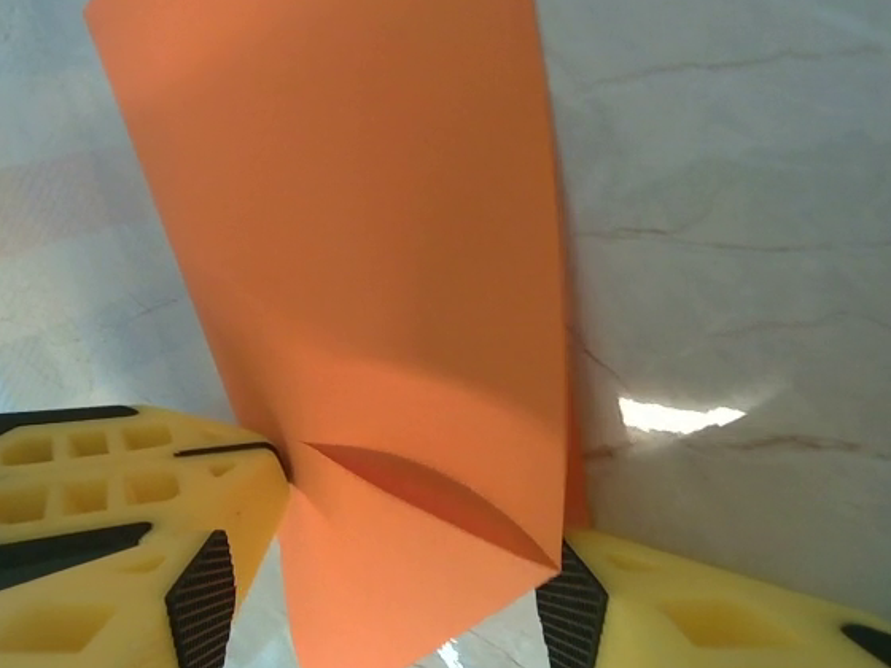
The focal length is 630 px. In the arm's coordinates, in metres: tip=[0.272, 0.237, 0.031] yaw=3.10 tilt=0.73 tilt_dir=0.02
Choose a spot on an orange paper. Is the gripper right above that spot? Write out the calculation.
Orange paper: pixel (334, 104)
Where the gripper would land: (461, 491)
Gap right in the image ≈ -0.027 m
Gap up in the image ≈ 0.059 m
Image right, in the arm's axes = (cos(yaw), sin(yaw)) = (cos(3.10), sin(3.10)) = (-0.999, 0.042)
Image up, in the arm's axes = (-sin(yaw), cos(yaw)) = (-0.042, -0.999)
Move = gap right × image right + gap up × image up = -0.027 × (-0.999, 0.042) + 0.059 × (-0.042, -0.999) = (0.024, -0.060) m
Target = tip + move = (0.272, 0.237) + (0.024, -0.060) = (0.296, 0.177) m
Length of the move = √(0.024² + (-0.060)²) = 0.065 m
Lined up (within 0.02 m)? 0.065 ≥ 0.02, so no
